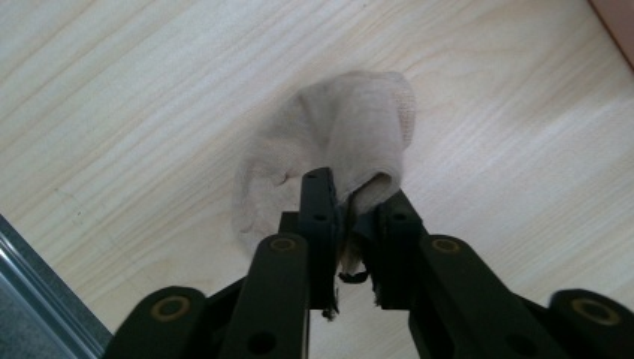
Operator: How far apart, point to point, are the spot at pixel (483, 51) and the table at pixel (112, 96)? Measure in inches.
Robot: Around 6.9 inches, point to point.
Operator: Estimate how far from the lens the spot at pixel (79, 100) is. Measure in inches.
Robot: Maybe 6.0 inches.
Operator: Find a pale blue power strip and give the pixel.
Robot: I can't find the pale blue power strip in this picture.
